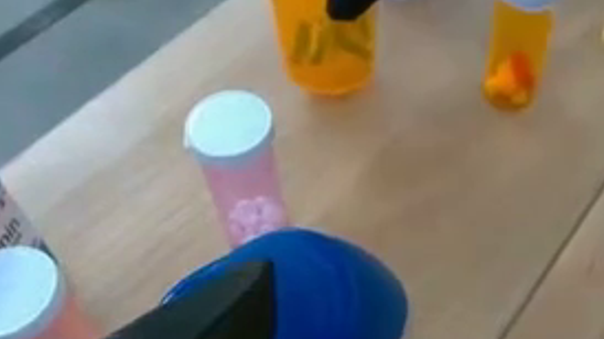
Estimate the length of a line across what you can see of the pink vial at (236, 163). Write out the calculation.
Actual span: about 2.3 cm
Endpoints: (202, 177), (272, 150)
Apparent span = sqrt((272 - 202)^2 + (177 - 150)^2) = 75 px
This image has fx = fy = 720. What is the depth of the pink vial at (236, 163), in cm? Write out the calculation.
Distance from the camera = focal length * actual span / apparent span = 720 * 2.3 / 75 = 22.1 cm
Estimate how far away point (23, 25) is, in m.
1.831
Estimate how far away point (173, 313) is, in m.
0.084
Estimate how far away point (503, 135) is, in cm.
29.3
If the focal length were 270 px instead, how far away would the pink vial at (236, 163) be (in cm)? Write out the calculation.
Distance from the camera = focal length * actual span / apparent span = 270 * 2.3 / 75 = 8.3 cm
